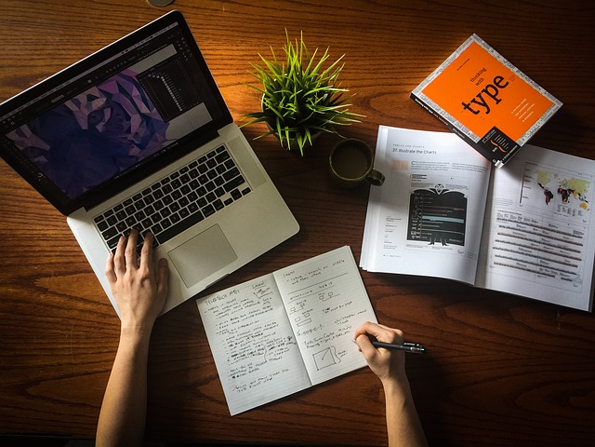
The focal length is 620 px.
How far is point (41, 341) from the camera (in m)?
1.11
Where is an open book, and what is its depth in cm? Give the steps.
Location: (287, 329)
Endpoints: (218, 372), (362, 282)
Apparent size = sqrt((362 - 218)^2 + (372 - 282)^2) = 170 px
Physical size: about 30.6 cm
Distance = focal length * physical size / apparent size = 620 * 30.6 / 170 = 111.6 cm
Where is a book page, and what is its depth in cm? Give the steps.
Location: (425, 206)
Endpoints: (421, 275), (430, 133)
Apparent size = sqrt((430 - 421)^2 + (275 - 133)^2) = 142 px
Physical size: about 26.3 cm
Distance = focal length * physical size / apparent size = 620 * 26.3 / 142 = 114.8 cm
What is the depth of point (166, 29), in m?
0.93
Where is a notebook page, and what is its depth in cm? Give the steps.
Location: (252, 344)
Endpoints: (235, 286), (269, 401)
Apparent size = sqrt((269 - 235)^2 + (401 - 286)^2) = 120 px
Physical size: about 21.7 cm
Distance = focal length * physical size / apparent size = 620 * 21.7 / 120 = 112.1 cm
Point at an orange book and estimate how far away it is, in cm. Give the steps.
Location: (485, 100)
Endpoints: (433, 72), (537, 129)
Apparent size = sqrt((537 - 433)^2 + (129 - 72)^2) = 119 px
Physical size: about 22.4 cm
Distance = focal length * physical size / apparent size = 620 * 22.4 / 119 = 116.7 cm
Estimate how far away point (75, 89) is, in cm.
92.8
